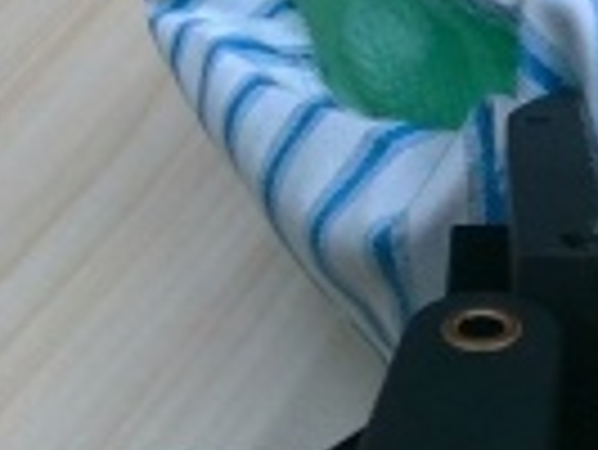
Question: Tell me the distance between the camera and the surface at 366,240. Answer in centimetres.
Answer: 11.6 cm

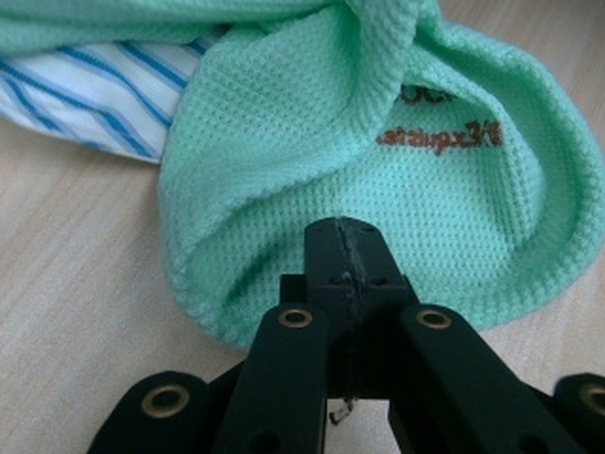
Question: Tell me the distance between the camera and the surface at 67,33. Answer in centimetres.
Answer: 11.1 cm

